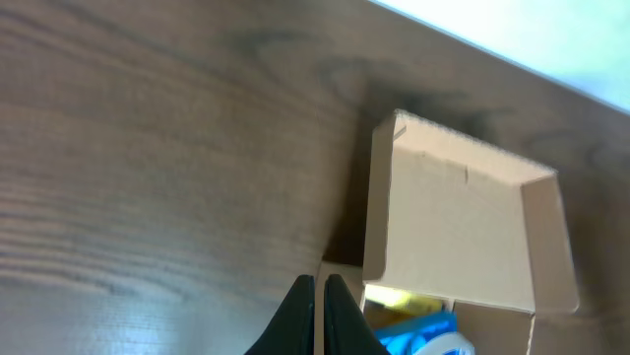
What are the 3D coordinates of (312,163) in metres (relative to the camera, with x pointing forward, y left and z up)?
(0.338, 0.005, 0.016)

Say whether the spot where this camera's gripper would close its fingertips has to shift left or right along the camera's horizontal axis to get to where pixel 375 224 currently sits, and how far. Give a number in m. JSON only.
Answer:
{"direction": "right", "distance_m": 0.050}

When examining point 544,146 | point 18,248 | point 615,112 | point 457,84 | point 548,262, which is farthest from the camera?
point 615,112

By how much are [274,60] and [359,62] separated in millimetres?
98

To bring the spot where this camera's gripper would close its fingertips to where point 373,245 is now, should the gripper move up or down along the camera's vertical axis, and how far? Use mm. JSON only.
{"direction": "down", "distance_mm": 21}

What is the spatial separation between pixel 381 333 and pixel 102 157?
31.2 centimetres

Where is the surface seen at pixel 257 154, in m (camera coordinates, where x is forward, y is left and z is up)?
(0.319, 0.060, 0.024)

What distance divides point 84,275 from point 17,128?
13.1 centimetres

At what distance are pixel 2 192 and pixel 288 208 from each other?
9.27 inches

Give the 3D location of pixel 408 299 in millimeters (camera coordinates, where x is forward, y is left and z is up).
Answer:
(354, -101, -134)

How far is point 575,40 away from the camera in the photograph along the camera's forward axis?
1.273 feet

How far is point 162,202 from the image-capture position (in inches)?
11.43

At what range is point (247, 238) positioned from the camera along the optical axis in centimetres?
31.4

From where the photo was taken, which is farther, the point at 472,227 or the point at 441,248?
the point at 472,227

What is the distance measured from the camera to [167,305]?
29.0 cm

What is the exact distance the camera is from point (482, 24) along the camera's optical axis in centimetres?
38.3

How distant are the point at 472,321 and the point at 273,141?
30.1cm

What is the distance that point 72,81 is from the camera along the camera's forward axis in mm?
269

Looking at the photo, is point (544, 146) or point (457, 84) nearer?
point (457, 84)

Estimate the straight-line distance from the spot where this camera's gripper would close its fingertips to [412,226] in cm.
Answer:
20.3

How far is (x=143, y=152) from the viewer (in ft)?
0.937

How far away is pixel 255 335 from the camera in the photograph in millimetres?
315

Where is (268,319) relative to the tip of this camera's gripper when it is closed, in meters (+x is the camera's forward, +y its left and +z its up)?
(0.224, 0.048, -0.108)

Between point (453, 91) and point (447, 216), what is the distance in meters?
0.185

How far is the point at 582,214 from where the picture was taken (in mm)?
476

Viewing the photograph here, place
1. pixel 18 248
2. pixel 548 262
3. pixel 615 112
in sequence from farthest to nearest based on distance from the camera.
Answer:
pixel 615 112, pixel 548 262, pixel 18 248

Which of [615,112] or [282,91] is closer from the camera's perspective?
[282,91]
